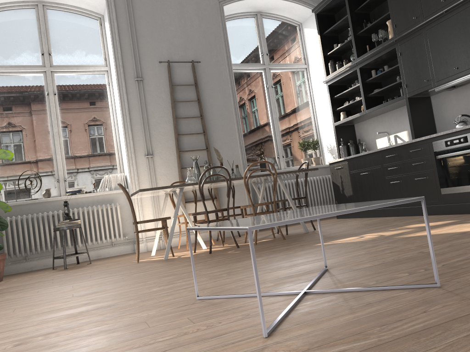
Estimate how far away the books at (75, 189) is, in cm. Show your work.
Opposite edges: (67, 190), (84, 189)
Physical size ≈ 25.4 cm
Size in pixels = sqrt((84 - 67)^2 + (190 - 189)^2) = 17 px
Focal length ≈ 410 px
Depth = focal length * physical size / size in pixels = 410 * 25.4 / 17 = 612.6 cm
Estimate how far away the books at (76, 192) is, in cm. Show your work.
Opposite edges: (65, 193), (84, 191)
Physical size ≈ 26.9 cm
Size in pixels = sqrt((84 - 65)^2 + (193 - 191)^2) = 19 px
Depth = focal length * physical size / size in pixels = 410 * 26.9 / 19 = 580.5 cm
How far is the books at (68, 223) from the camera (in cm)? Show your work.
Opposite edges: (56, 226), (80, 223)
Physical size ≈ 31.9 cm
Size in pixels = sqrt((80 - 56)^2 + (226 - 223)^2) = 24 px
Depth = focal length * physical size / size in pixels = 410 * 31.9 / 24 = 545.0 cm
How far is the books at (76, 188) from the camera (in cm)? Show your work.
Opposite edges: (68, 188), (86, 187)
Physical size ≈ 26.4 cm
Size in pixels = sqrt((86 - 68)^2 + (188 - 187)^2) = 18 px
Depth = focal length * physical size / size in pixels = 410 * 26.4 / 18 = 601.3 cm
